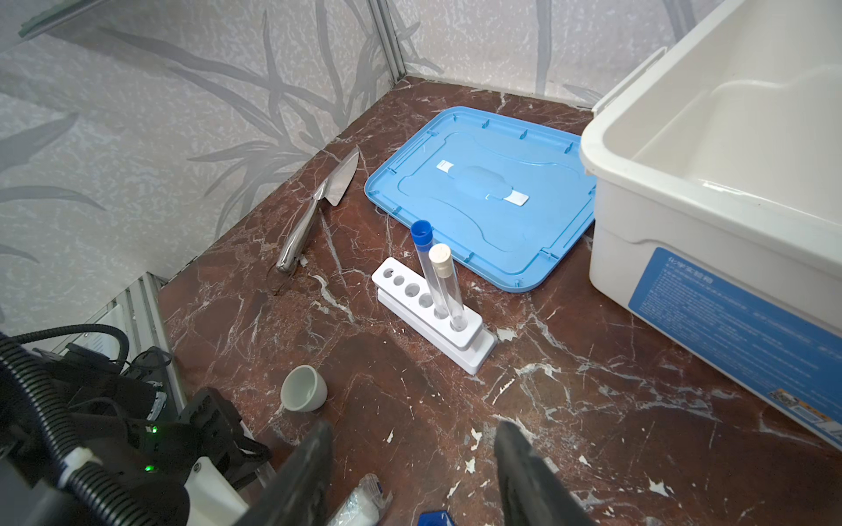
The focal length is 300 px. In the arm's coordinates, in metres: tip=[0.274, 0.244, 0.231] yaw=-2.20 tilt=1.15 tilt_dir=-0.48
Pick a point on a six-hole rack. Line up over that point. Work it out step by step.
Six-hole rack: pixel (473, 353)
Going straight down, the gripper lands at: (485, 480)
Offset right in the picture ≈ 0.007 m, after correcting for the viewing angle (in raw pixels, the point is left of the landing spot)
Offset up in the picture ≈ 0.103 m
Picture right, in the arm's axes = (cos(yaw), sin(yaw)) = (cos(-2.20), sin(-2.20)) = (-0.589, -0.808)
Picture up, in the arm's axes = (-sin(yaw), cos(yaw)) = (0.808, -0.589)
Move = offset right × picture right + offset up × picture up = 0.007 × (-0.589, -0.808) + 0.103 × (0.808, -0.589) = (0.079, -0.066) m
Target = tip + move = (0.274, 0.244) + (0.079, -0.066) = (0.353, 0.178) m
Distance to move = √(0.079² + (-0.066)²) = 0.103 m
Already lined up (within 0.02 m)? 0.103 ≥ 0.02, so no
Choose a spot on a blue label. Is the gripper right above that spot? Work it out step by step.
Blue label: pixel (733, 319)
Going straight down, the gripper lands at: (485, 480)
Offset right in the picture ≈ 0.185 m
Offset up in the picture ≈ 0.073 m
Picture right, in the arm's axes = (cos(yaw), sin(yaw)) = (cos(-2.20), sin(-2.20)) = (-0.589, -0.808)
Picture up, in the arm's axes = (-sin(yaw), cos(yaw)) = (0.808, -0.589)
Move = offset right × picture right + offset up × picture up = 0.185 × (-0.589, -0.808) + 0.073 × (0.808, -0.589) = (-0.050, -0.192) m
Target = tip + move = (0.274, 0.244) + (-0.050, -0.192) = (0.224, 0.052) m
Distance to move = √((-0.050)² + (-0.192)²) = 0.198 m
Lined up (within 0.02 m)? 0.198 ≥ 0.02, so no
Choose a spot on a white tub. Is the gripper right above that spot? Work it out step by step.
White tub: pixel (684, 191)
Going straight down, the gripper lands at: (485, 480)
Offset right in the picture ≈ 0.146 m
Offset up in the picture ≈ 0.109 m
Picture right, in the arm's axes = (cos(yaw), sin(yaw)) = (cos(-2.20), sin(-2.20)) = (-0.589, -0.808)
Picture up, in the arm's axes = (-sin(yaw), cos(yaw)) = (0.808, -0.589)
Move = offset right × picture right + offset up × picture up = 0.146 × (-0.589, -0.808) + 0.109 × (0.808, -0.589) = (0.002, -0.182) m
Target = tip + move = (0.274, 0.244) + (0.002, -0.182) = (0.276, 0.062) m
Distance to move = √(0.002² + (-0.182)²) = 0.182 m
Lined up (within 0.02 m)? 0.182 ≥ 0.02, so no
